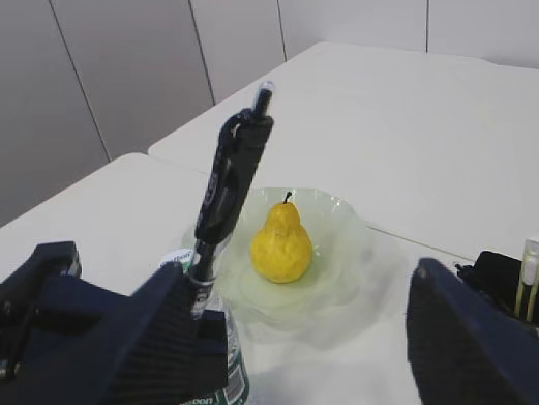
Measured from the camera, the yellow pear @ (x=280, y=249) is 57 centimetres away.
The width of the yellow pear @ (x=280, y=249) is 7 centimetres.
